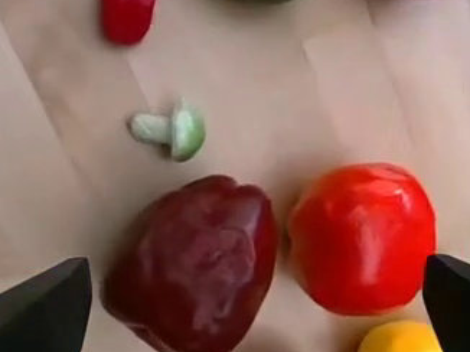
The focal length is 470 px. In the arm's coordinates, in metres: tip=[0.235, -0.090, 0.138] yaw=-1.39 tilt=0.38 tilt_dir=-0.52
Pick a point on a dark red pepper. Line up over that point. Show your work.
Dark red pepper: pixel (189, 269)
Where the gripper would land: (179, 232)
Gap right in the image ≈ 0.003 m
Gap up in the image ≈ -0.015 m
Image right, in the arm's axes = (cos(yaw), sin(yaw)) = (cos(-1.39), sin(-1.39)) = (0.180, -0.984)
Image up, in the arm's axes = (-sin(yaw), cos(yaw)) = (0.984, 0.180)
Move = gap right × image right + gap up × image up = 0.003 × (0.180, -0.984) + (-0.015) × (0.984, 0.180) = (-0.014, -0.006) m
Goal = tip + move = (0.235, -0.090) + (-0.014, -0.006) = (0.221, -0.096) m
Length of the move = √((-0.014)² + (-0.006)²) = 0.015 m
Lined up before moving (within 0.02 m)? 0.015 < 0.02, so yes
